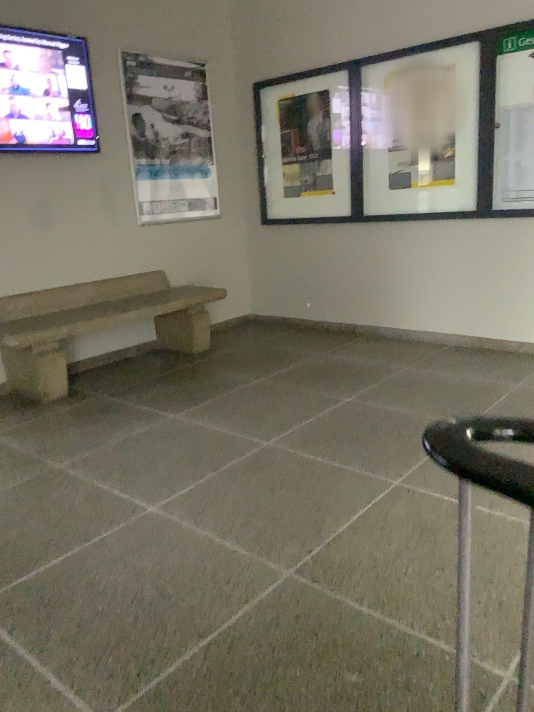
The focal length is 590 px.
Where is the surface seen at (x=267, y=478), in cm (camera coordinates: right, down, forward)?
(1, 55, 249)

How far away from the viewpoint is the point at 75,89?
393 centimetres

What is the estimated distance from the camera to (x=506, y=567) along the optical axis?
1.84 metres

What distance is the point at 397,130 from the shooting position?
13.6 feet

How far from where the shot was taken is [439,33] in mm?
3818

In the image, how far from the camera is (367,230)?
448 centimetres

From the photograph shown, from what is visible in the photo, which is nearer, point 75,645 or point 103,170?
point 75,645

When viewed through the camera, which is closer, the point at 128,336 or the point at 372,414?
the point at 372,414

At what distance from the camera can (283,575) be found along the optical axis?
184 cm

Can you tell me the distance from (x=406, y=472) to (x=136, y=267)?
2883 millimetres

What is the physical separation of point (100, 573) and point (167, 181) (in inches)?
135

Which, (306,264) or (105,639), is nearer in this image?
(105,639)

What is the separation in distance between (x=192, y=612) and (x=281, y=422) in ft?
4.76

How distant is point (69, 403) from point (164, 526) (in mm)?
1663

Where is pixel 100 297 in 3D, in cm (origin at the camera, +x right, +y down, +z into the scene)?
(-117, -36, 418)

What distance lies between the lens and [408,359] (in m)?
4.02

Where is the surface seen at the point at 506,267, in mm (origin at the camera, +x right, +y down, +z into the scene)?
(1572, -531, 3867)

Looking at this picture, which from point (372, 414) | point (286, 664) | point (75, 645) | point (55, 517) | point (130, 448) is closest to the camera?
point (286, 664)

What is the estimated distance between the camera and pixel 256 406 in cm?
334

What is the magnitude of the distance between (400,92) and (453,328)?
5.50 ft

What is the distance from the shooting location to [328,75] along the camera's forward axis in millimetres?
4387

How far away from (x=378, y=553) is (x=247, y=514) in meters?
0.53

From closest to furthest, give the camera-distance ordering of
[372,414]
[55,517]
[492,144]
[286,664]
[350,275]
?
[286,664] → [55,517] → [372,414] → [492,144] → [350,275]
